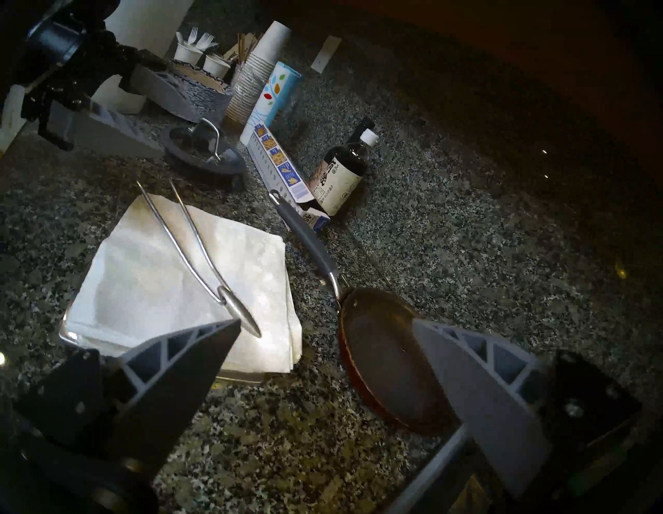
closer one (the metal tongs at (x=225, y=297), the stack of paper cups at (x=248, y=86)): the metal tongs
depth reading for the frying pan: 318 mm
